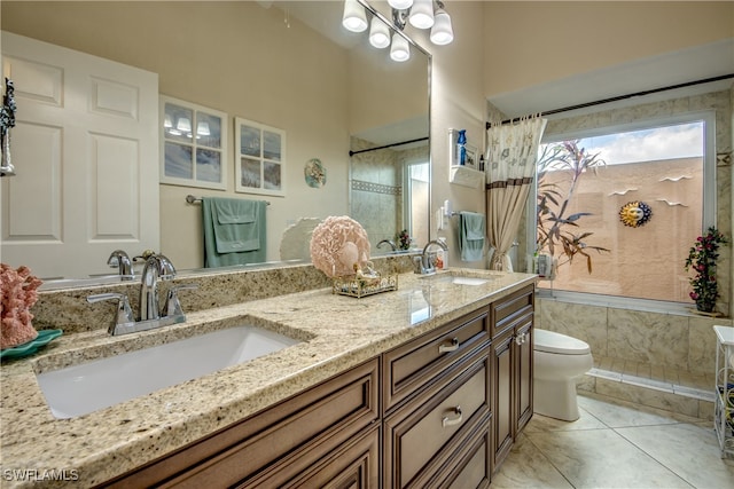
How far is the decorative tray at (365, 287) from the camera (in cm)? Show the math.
Endpoints: (332, 289), (397, 285)
Actual span: about 23.7 cm
Span in the image = sqrt((397 - 332)^2 + (289 - 285)^2) = 65 px
Focal length: about 330 px
Distance = focal length * actual span / span in the image = 330 * 23.7 / 65 = 120.3 cm
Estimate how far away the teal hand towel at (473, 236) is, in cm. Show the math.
Endpoints: (471, 212), (471, 262)
Actual span: about 34.8 cm
Span in the image = 262 - 212 = 50 px
Distance = focal length * actual span / span in the image = 330 * 34.8 / 50 = 229.7 cm
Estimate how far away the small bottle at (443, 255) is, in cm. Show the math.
Endpoints: (442, 236), (443, 269)
Actual span: about 19.4 cm
Span in the image = sqrt((443 - 442)^2 + (269 - 236)^2) = 33 px
Distance = focal length * actual span / span in the image = 330 * 19.4 / 33 = 194.0 cm
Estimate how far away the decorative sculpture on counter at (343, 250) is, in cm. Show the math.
Endpoints: (338, 215), (338, 277)
Actual span: about 23.1 cm
Span in the image = 277 - 215 = 62 px
Distance = focal length * actual span / span in the image = 330 * 23.1 / 62 = 123.0 cm
